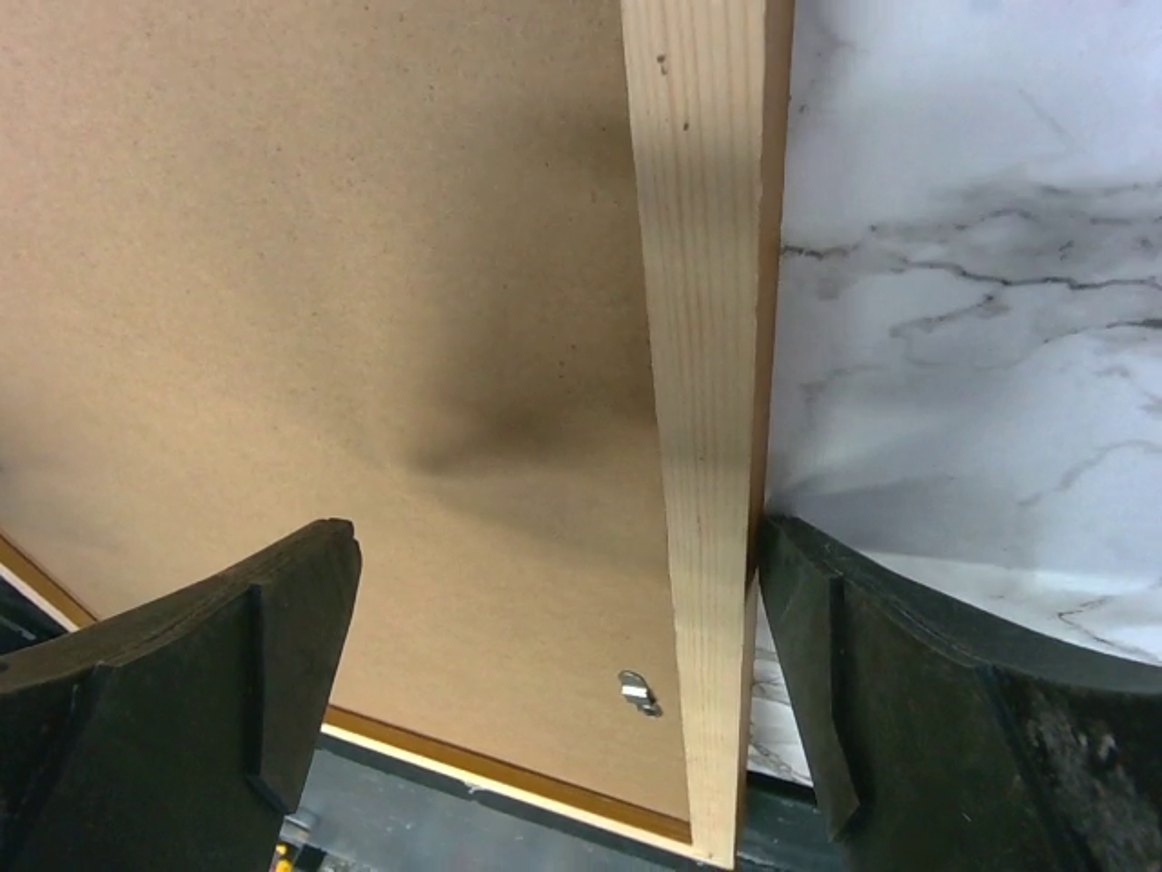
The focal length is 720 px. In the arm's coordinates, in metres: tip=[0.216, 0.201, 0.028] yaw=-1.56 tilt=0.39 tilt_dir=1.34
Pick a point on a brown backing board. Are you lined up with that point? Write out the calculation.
Brown backing board: pixel (320, 253)
Going straight down, the gripper lands at: (581, 487)
Error right in the picture ≈ -0.055 m
Error up in the picture ≈ 0.047 m
Picture right, in the arm's axes = (cos(yaw), sin(yaw)) = (cos(-1.56), sin(-1.56)) = (0.011, -1.000)
Picture up, in the arm's axes = (-sin(yaw), cos(yaw)) = (1.000, 0.011)
Move = error right × picture right + error up × picture up = -0.055 × (0.011, -1.000) + 0.047 × (1.000, 0.011) = (0.046, 0.056) m
New position = tip + move = (0.216, 0.201) + (0.046, 0.056) = (0.262, 0.257) m
Length of the move = √(0.046² + 0.056²) = 0.072 m
Lined up (within 0.02 m)? 0.072 ≥ 0.02, so no
